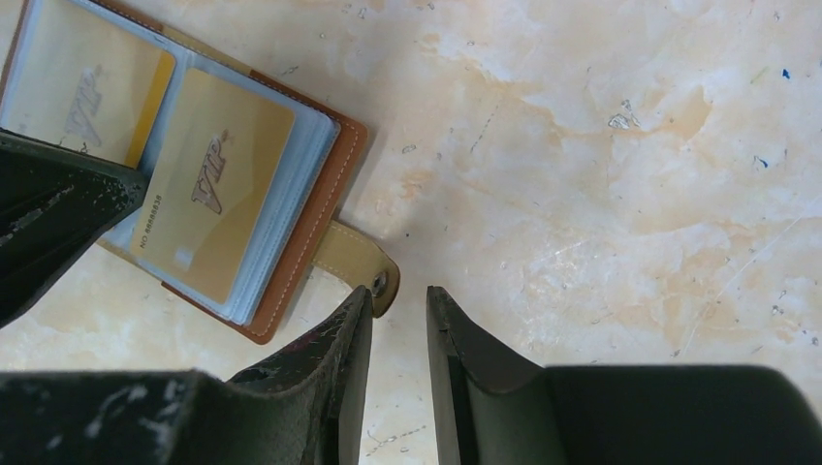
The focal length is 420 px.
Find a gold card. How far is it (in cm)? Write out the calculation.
Pixel: (230, 126)
Endpoints: (173, 276), (243, 89)
Size in the image = √((243 - 173)² + (276 - 89)²) = 200 px
Real size ≈ 8.4 cm
Depth = focal length · real size / size in the image = 420 · 8.4 / 200 = 17.6 cm
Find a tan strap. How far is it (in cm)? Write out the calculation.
Pixel: (349, 256)
Endpoints: (324, 236), (394, 296)
Size in the image = √((394 - 324)² + (296 - 236)²) = 92 px
Real size ≈ 4.0 cm
Depth = focal length · real size / size in the image = 420 · 4.0 / 92 = 18.3 cm
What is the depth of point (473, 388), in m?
0.063
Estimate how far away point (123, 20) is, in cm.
17.5
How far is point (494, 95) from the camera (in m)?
0.171
